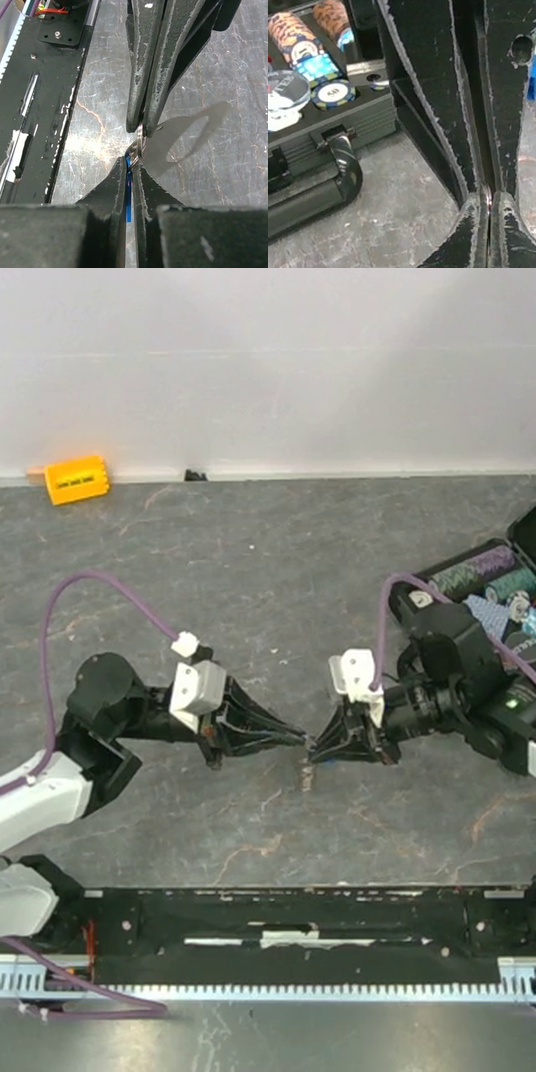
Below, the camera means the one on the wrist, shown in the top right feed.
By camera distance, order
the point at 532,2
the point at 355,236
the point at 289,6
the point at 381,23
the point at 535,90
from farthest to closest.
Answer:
1. the point at 289,6
2. the point at 535,90
3. the point at 355,236
4. the point at 381,23
5. the point at 532,2

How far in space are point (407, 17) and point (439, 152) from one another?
0.07m

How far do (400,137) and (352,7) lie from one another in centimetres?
34.2

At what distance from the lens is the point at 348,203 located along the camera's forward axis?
0.44m

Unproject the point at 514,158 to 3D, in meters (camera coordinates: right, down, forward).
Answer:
(0.039, 0.008, 0.165)

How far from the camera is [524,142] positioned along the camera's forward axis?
0.47 meters

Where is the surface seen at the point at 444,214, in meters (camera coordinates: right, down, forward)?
(0.037, 0.069, 0.423)

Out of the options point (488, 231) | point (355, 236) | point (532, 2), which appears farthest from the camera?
point (355, 236)

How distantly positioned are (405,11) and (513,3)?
0.03 metres

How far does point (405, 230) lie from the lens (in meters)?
0.42

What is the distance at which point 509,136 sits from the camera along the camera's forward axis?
16.2cm

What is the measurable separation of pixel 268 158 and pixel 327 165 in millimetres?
55

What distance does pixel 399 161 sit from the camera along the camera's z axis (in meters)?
0.48

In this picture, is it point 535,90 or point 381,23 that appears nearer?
point 381,23

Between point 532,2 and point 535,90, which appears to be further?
point 535,90

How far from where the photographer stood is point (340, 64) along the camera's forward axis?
0.51m

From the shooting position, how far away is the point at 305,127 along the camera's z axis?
1.456 ft

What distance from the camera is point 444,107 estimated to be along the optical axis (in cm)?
15.8

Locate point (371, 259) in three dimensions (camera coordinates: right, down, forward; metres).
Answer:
(-0.023, 0.101, 0.405)

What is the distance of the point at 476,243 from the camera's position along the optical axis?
10.2 centimetres

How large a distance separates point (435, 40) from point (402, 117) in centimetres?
6.6
